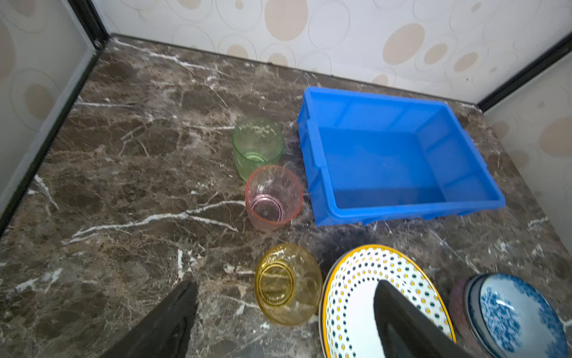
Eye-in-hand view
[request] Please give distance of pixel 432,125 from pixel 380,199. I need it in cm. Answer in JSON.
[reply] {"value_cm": 24.0}
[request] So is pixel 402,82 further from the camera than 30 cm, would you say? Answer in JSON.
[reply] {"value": true}
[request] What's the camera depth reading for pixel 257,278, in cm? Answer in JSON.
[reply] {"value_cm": 23.5}
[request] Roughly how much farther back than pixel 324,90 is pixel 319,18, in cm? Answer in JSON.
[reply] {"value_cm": 10.3}
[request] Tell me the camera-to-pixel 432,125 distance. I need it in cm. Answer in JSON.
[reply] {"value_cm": 49.1}
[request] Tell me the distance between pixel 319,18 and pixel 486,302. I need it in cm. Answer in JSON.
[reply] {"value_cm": 63.5}
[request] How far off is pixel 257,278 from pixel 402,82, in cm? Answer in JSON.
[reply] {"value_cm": 71.6}
